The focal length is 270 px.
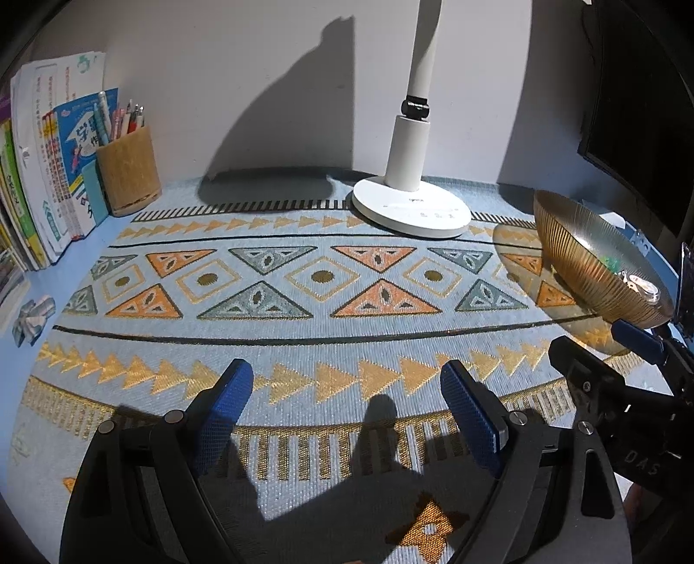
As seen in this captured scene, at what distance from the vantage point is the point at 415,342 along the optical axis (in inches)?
6.88

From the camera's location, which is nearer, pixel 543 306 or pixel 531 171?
pixel 543 306

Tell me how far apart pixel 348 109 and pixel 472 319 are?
0.321 m

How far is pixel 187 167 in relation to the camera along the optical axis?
339 mm

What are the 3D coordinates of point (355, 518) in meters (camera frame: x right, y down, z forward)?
(0.005, 0.108, 0.091)

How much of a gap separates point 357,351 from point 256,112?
35.0cm

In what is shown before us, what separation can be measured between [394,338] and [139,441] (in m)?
0.157

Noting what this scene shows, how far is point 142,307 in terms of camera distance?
172 millimetres

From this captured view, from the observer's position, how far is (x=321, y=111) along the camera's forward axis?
0.317 meters

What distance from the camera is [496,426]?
0.062 m

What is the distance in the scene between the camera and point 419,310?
0.198 metres

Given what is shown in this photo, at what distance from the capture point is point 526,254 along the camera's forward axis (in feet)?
0.928

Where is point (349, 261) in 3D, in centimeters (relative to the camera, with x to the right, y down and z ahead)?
(0.4, -2.5, 23.5)

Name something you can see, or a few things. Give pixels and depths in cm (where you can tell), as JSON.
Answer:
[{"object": "wooden pen holder", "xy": [128, 172], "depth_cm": 25.7}, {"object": "small grey toy", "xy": [33, 319]}]

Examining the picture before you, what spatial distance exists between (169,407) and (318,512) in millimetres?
101

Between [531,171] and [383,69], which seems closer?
[383,69]

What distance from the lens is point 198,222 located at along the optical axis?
273mm

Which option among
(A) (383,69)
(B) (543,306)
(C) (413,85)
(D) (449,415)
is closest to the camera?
(D) (449,415)
